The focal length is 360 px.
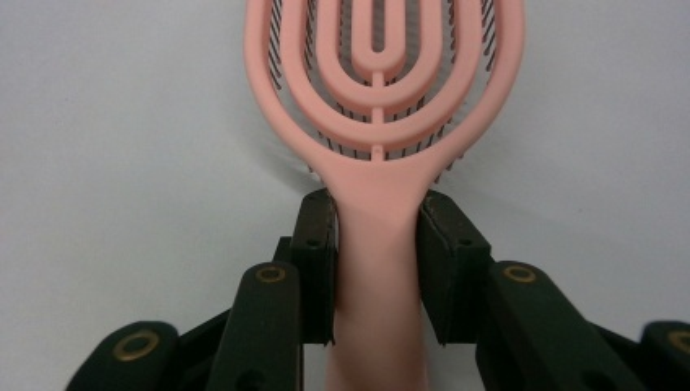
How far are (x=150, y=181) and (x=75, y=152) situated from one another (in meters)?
0.03

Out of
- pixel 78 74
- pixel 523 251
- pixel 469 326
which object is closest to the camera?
pixel 469 326

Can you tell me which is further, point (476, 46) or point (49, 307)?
point (49, 307)

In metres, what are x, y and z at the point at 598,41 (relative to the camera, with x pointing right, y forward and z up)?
(0.092, 0.127, 0.056)

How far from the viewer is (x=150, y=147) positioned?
0.12 m

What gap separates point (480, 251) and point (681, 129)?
10.5 centimetres

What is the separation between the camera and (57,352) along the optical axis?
105 millimetres

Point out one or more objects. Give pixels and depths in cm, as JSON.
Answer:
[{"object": "brush handle", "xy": [378, 285], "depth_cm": 7.9}]

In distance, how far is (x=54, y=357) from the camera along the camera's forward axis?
0.10 metres

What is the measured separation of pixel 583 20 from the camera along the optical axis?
0.427 ft

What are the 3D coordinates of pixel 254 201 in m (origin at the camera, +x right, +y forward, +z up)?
(-0.029, 0.116, -0.002)

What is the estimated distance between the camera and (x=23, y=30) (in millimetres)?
138

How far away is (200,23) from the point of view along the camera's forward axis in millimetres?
136

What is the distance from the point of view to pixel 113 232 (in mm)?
115

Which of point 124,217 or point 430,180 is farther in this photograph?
point 124,217

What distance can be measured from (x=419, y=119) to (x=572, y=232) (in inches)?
2.65

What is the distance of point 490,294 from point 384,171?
3.4 cm

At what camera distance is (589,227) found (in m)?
0.11
